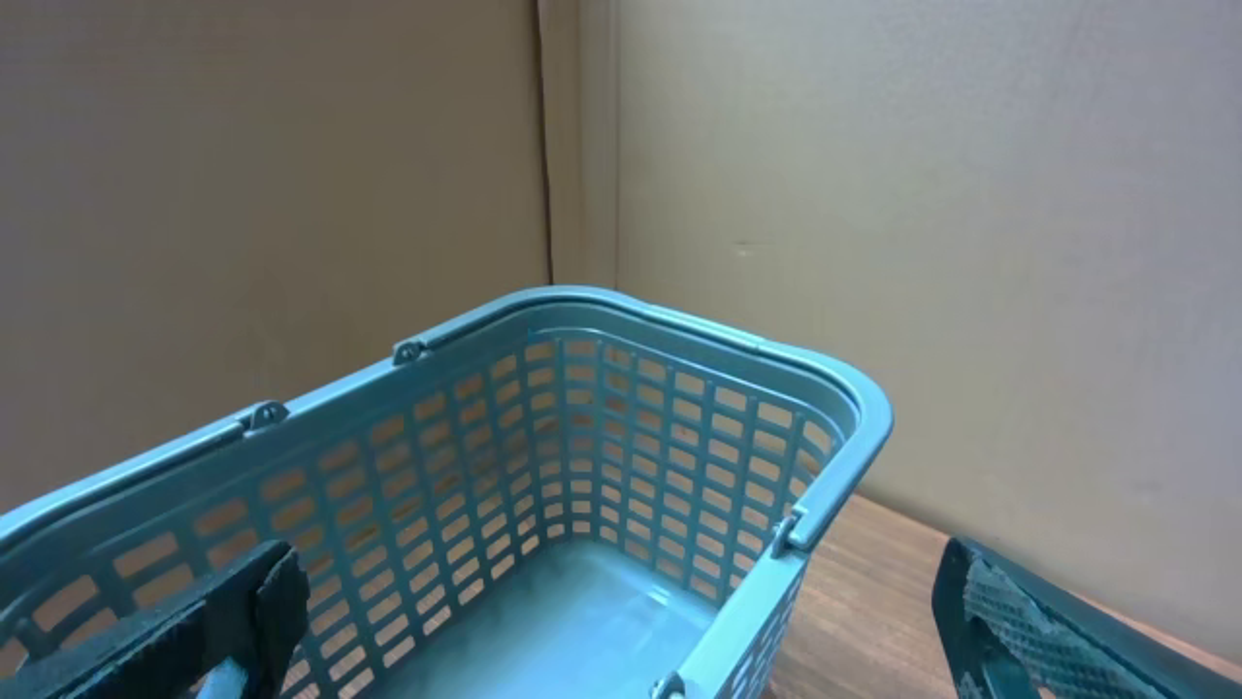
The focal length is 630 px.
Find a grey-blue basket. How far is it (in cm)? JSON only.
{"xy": [554, 494], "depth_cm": 58.4}
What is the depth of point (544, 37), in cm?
66.0
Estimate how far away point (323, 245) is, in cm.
55.2
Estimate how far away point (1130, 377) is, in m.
0.517
